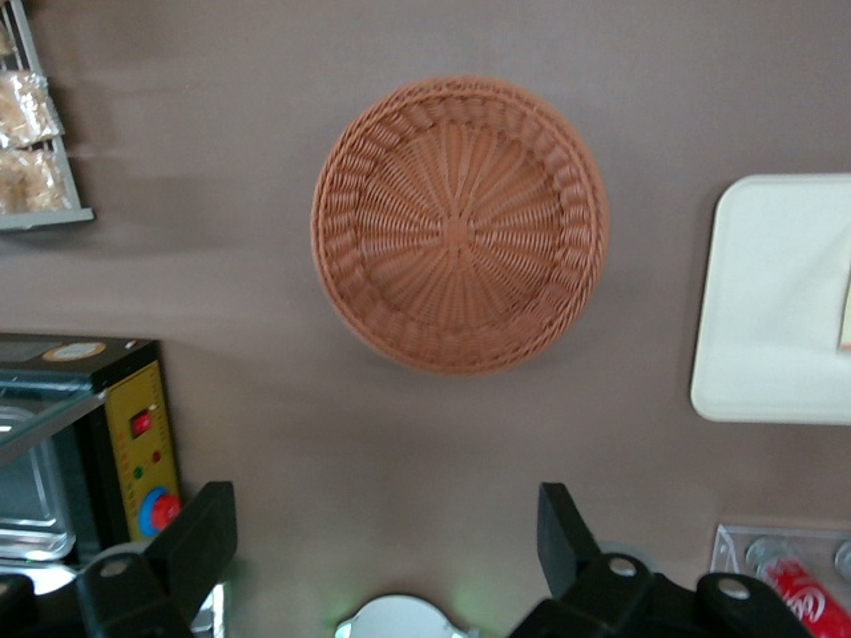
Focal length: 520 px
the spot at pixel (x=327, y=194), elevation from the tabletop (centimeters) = 4.8
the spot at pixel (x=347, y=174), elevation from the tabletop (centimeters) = 3.2
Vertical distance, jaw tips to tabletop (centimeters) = 42.9
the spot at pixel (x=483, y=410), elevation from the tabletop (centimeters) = 0.0
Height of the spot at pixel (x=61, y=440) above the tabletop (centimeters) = 12.8
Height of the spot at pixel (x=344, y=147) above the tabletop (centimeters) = 4.9
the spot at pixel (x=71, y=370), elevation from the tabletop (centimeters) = 11.1
